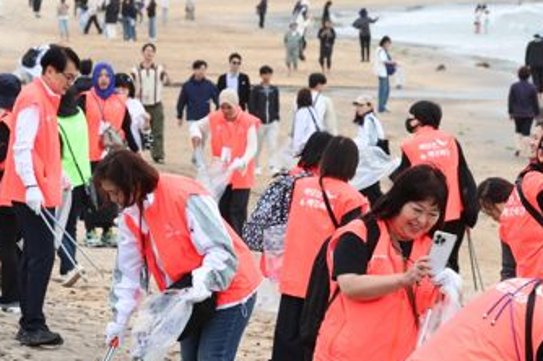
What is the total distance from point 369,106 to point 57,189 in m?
5.48

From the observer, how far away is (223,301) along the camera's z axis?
7.95 metres

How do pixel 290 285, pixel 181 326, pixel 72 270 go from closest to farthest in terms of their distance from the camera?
pixel 181 326, pixel 290 285, pixel 72 270

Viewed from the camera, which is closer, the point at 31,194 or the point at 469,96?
the point at 31,194

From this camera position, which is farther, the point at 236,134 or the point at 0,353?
the point at 236,134

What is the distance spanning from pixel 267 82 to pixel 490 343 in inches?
611

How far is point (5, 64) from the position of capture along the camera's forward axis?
38.3m

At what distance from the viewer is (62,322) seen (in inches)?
482

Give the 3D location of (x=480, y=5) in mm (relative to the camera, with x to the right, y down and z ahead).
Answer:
(7033, -5896, 59672)

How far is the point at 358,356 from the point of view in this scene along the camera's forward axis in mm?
6804

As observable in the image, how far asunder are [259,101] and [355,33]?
37.5 metres

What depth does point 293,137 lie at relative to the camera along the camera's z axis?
1684 centimetres

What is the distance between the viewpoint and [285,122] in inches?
1119

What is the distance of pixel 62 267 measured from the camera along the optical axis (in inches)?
559

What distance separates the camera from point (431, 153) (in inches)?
447

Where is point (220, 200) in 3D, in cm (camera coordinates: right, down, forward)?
(-45, 18, 1542)

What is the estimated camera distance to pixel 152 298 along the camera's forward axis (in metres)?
7.98

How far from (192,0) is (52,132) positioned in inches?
2166

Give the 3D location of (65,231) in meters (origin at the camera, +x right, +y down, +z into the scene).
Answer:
(-1.63, 0.41, 13.80)

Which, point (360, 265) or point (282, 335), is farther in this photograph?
point (282, 335)

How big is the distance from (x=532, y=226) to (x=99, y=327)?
383cm

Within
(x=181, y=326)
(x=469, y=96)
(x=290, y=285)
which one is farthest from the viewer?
(x=469, y=96)

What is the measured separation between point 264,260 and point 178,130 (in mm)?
15605
